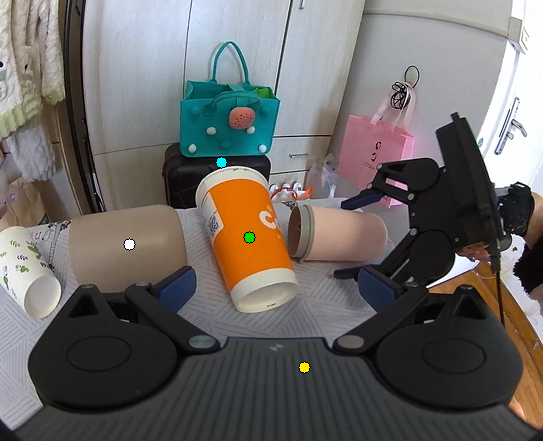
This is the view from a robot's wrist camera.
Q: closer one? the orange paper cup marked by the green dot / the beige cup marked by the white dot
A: beige cup
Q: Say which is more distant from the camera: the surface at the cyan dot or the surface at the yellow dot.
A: surface at the cyan dot
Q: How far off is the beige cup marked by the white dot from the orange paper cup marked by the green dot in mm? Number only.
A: 103
